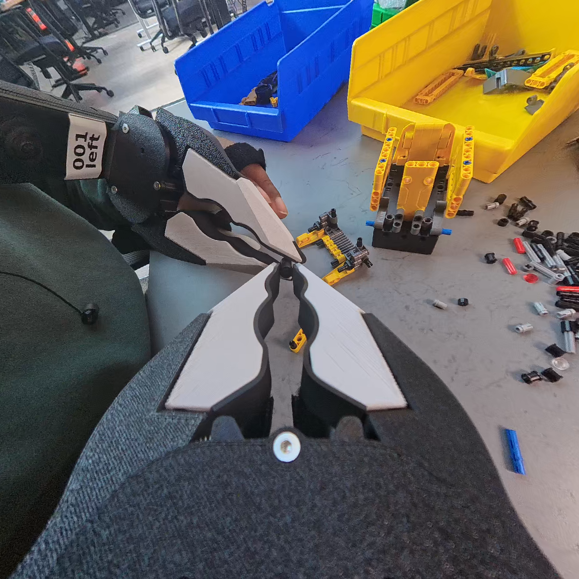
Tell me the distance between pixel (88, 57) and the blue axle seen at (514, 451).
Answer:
604 cm
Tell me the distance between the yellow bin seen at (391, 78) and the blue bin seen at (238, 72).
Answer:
30 cm
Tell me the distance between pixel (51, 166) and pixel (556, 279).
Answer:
36 cm
